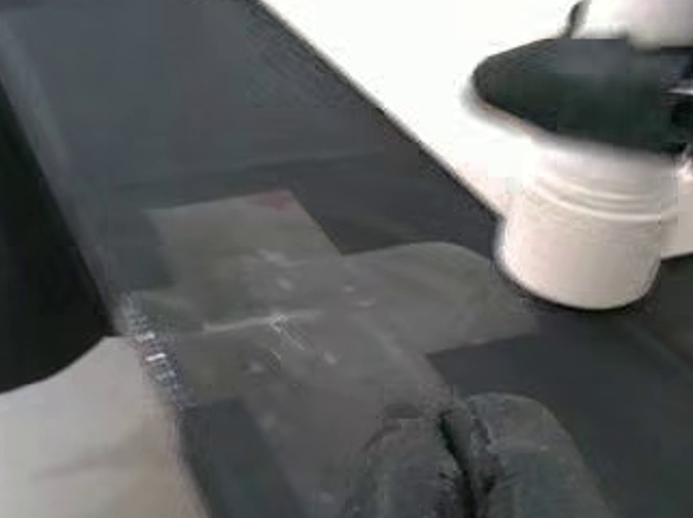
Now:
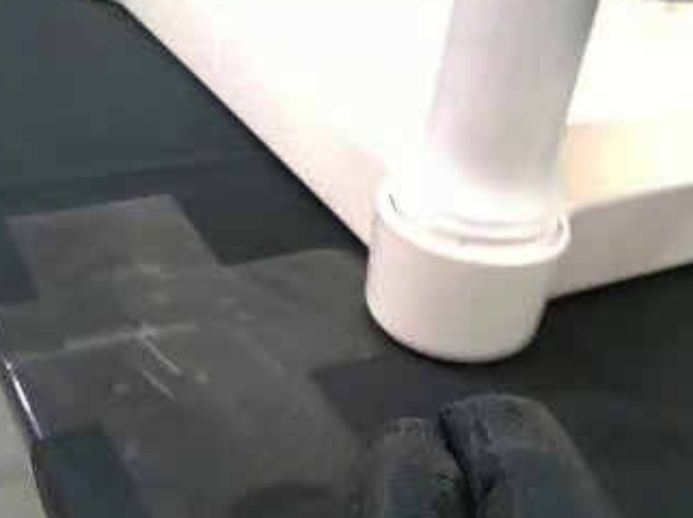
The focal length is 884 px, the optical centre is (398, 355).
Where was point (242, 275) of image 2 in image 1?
[361, 264]
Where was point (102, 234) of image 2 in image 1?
[229, 225]
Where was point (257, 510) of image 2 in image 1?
hidden
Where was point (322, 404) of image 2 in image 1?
[441, 387]
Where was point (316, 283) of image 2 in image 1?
[431, 273]
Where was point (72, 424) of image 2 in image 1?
[213, 397]
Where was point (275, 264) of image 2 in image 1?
[390, 256]
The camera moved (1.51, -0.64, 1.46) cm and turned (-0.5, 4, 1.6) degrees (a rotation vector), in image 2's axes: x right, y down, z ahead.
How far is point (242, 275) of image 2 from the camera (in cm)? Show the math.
Match in image 1: (361, 264)
Lens distortion: small
Without the rotation = (361, 264) rotated by (0.5, -4, -1.6) degrees = (296, 258)
Parallax in x = 296 - 242 = 54 px
Pixels from centre = 296 - 398 = -102 px
Depth = (focal length · move right - pixels from centre · move ahead) / parallax = (884 · 1.51 - (-102) · 1.46) / 54 = (1334.84 - (-148.92)) / 54 = 1483.76 / 54 = 27.5 cm
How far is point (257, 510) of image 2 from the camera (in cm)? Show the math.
Match in image 1: hidden, so can't triangulate
Estimated depth ≈ 19.9 cm
